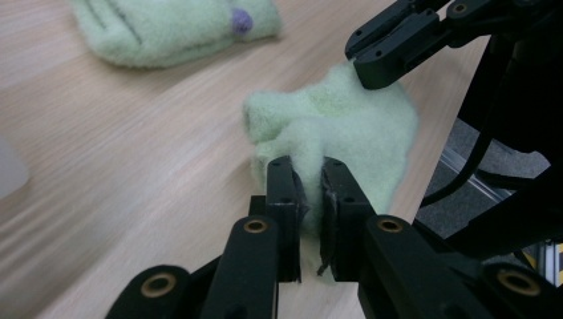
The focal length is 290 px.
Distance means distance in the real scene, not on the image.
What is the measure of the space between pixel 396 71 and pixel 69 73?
0.522ft

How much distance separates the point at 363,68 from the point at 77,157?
133 millimetres

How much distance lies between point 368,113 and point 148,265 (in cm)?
11.3

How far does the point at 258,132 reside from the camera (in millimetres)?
113

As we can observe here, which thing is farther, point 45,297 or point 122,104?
point 122,104

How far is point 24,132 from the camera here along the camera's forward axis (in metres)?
0.121

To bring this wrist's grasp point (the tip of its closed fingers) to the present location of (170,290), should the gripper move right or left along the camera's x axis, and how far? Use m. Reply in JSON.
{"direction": "left", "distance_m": 0.030}

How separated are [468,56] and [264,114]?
262 mm

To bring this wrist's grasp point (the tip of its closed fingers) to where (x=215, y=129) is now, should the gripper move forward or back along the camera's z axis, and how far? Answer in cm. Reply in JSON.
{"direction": "forward", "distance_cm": 3.7}

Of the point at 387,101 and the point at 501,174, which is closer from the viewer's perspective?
the point at 387,101

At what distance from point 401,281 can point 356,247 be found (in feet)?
0.077

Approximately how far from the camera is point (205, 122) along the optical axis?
15.0cm

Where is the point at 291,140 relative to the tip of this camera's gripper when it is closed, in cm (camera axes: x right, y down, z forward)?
(-0.6, -1.4, -1.0)

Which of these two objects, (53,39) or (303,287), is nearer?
(303,287)

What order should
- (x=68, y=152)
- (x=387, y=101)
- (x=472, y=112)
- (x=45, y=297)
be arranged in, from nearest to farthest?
(x=45, y=297) < (x=68, y=152) < (x=387, y=101) < (x=472, y=112)

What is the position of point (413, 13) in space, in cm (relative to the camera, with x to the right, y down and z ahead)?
(6.6, -7.3, 14.3)

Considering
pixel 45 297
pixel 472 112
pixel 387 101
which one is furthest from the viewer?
pixel 472 112

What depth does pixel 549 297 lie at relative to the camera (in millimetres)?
50

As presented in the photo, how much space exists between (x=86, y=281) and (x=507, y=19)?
0.190 metres

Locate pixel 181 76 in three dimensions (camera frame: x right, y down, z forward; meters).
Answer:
(-0.056, -0.046, 0.160)

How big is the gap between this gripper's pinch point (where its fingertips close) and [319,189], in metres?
0.019

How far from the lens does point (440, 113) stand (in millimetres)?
217

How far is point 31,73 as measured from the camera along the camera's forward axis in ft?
0.439

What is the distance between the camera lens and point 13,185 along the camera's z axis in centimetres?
10.5

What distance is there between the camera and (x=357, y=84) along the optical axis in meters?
0.135

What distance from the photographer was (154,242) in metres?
0.116

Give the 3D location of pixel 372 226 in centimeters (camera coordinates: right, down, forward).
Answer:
(2.1, 1.5, 6.6)
